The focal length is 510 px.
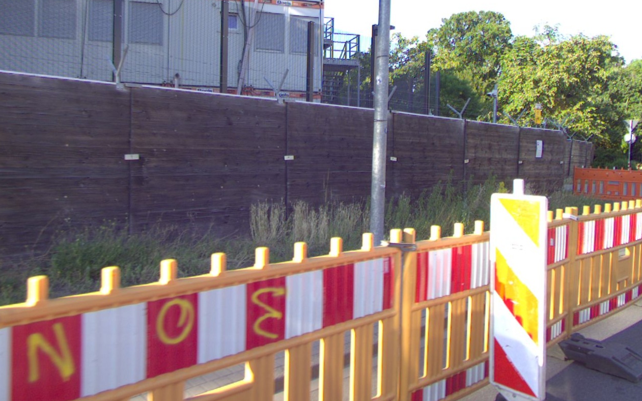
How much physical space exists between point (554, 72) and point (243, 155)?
25.8 metres

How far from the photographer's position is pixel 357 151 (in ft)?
28.3

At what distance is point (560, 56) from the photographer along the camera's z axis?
93.5 ft

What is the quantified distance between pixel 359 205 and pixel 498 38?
7826 cm

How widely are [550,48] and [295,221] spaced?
1070 inches

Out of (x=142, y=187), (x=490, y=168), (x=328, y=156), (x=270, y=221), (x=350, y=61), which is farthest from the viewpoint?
(x=350, y=61)

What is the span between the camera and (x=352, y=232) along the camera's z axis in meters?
8.06

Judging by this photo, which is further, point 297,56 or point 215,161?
point 297,56

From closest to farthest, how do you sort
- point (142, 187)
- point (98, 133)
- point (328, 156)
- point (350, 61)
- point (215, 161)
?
point (98, 133) → point (142, 187) → point (215, 161) → point (328, 156) → point (350, 61)

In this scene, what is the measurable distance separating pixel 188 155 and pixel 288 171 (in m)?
1.71

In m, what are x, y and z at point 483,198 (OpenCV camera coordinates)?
(3.30, -0.05, 10.61)

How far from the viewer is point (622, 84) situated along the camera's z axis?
43.7m

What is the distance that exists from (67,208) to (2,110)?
121 centimetres

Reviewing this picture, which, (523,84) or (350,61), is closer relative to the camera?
(350,61)

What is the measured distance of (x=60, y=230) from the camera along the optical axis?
5.41 meters

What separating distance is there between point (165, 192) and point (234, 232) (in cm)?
120

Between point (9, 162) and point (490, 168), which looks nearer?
point (9, 162)

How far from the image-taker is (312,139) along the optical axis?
7929 mm

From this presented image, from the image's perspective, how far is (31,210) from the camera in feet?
17.1

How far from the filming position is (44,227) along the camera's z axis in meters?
5.24

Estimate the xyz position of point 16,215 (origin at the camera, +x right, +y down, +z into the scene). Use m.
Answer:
(-3.19, 0.15, 5.11)

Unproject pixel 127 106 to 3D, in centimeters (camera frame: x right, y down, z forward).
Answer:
(-232, -108, 583)

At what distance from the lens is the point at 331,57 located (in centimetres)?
1913
